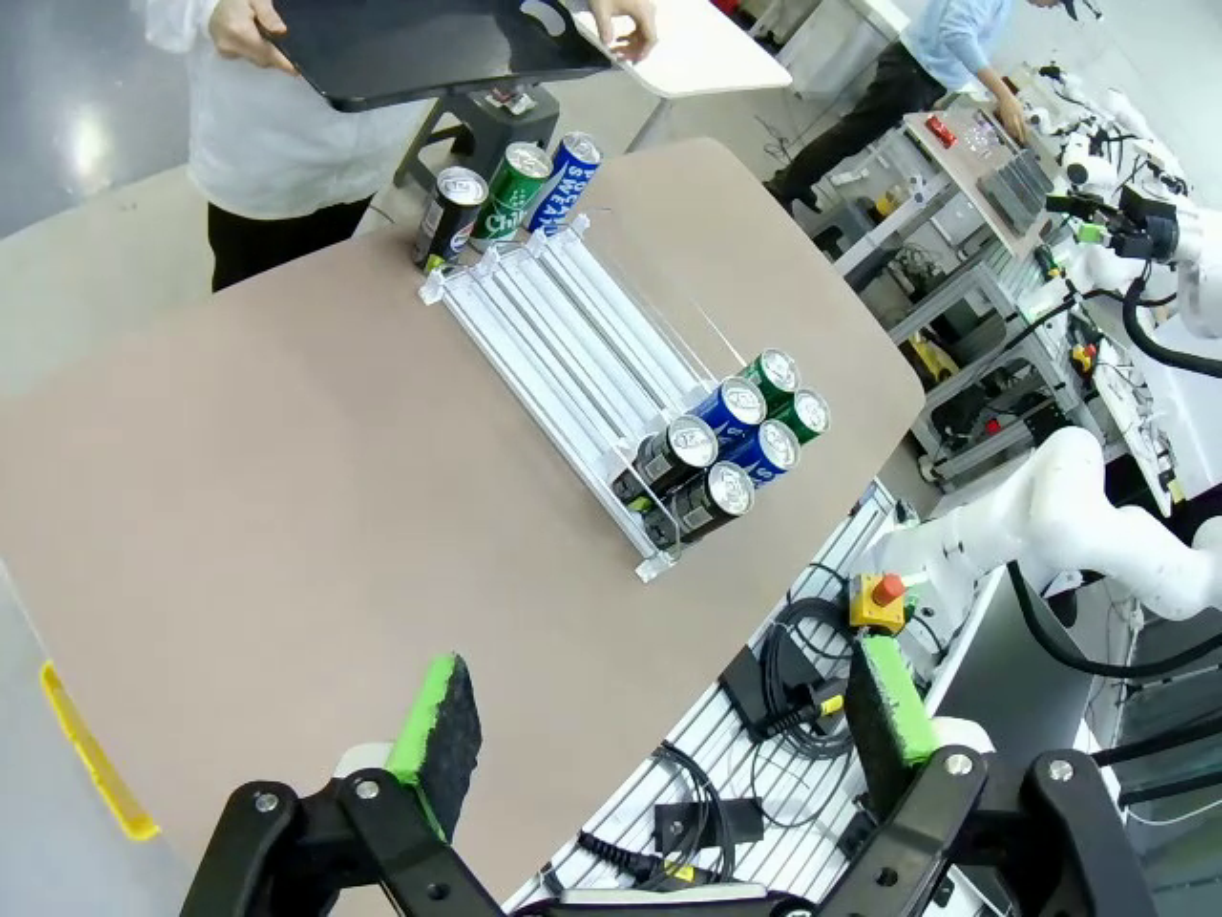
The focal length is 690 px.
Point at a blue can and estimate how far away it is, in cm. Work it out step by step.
Location: (770, 449)
Edge pixels: (746, 472), (792, 432)
Size in pixels = sqrt((792 - 746)**2 + (472 - 432)**2) = 61 px
Real size ~ 5.9 cm
Distance = focal length * real size / size in pixels = 690 * 5.9 / 61 = 66.7 cm
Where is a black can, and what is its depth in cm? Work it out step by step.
Location: (715, 497)
Edge pixels: (685, 485), (714, 530)
Size in pixels = sqrt((714 - 685)**2 + (530 - 485)**2) = 54 px
Real size ~ 4.9 cm
Distance = focal length * real size / size in pixels = 690 * 4.9 / 54 = 62.6 cm
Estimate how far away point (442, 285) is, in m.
0.681
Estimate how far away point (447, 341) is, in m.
0.683
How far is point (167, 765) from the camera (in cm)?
41.1
